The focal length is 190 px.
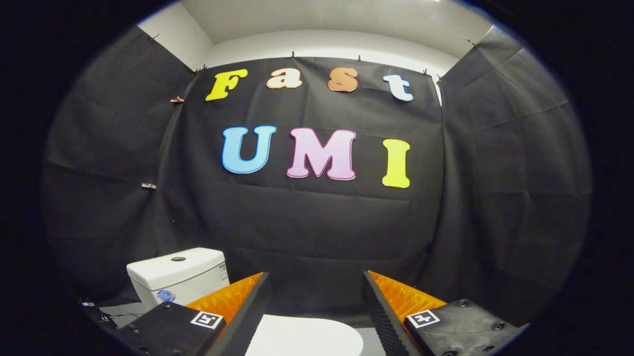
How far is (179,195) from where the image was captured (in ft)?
3.133

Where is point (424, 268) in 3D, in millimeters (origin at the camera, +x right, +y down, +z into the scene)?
(645, 602, 880)

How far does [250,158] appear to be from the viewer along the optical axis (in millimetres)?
984

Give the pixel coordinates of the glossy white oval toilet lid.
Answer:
[314, 342]

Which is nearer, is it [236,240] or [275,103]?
[236,240]

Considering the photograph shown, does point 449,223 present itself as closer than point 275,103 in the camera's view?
Yes

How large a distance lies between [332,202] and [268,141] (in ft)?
1.683

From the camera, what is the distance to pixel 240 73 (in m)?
1.144

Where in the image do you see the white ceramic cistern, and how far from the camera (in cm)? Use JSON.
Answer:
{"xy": [178, 279], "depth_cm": 30.5}

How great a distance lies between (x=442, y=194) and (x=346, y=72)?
109.1cm

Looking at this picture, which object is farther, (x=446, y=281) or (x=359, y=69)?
(x=359, y=69)

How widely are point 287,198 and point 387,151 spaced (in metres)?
0.608

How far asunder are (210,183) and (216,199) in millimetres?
113

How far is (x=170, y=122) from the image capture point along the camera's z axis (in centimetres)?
105.0

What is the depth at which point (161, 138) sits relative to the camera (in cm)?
100.0

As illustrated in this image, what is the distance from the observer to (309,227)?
2.958ft

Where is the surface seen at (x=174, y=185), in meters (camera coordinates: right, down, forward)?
(-0.906, 0.028, 0.970)

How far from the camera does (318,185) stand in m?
0.947

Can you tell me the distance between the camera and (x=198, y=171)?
0.964 meters
